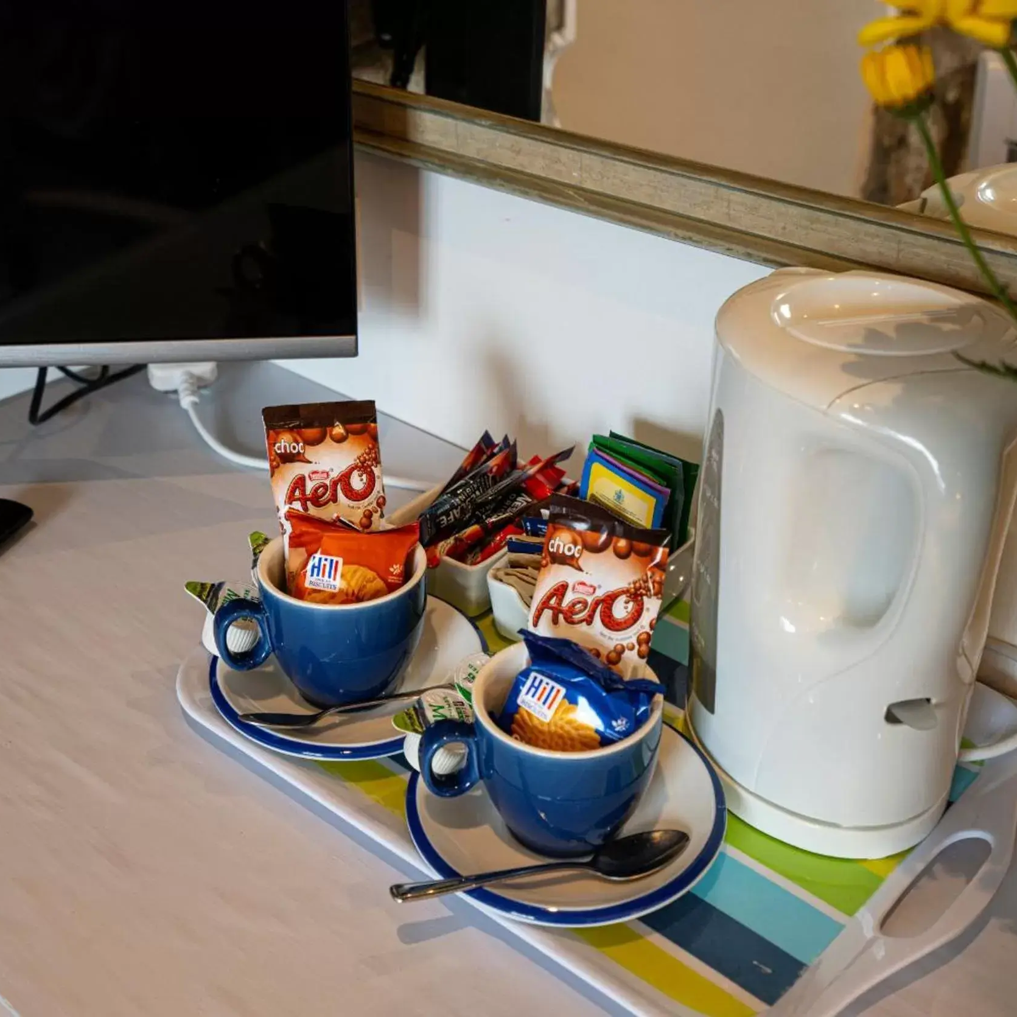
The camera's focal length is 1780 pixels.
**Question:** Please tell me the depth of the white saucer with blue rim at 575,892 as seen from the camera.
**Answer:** 75.1 centimeters

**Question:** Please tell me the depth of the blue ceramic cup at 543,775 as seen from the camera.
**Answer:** 73.2 centimeters

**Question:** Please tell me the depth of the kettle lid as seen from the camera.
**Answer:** 73.4 centimeters

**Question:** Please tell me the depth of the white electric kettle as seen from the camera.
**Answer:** 73.2 centimeters

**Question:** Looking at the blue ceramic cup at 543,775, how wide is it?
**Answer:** 9.2 centimeters

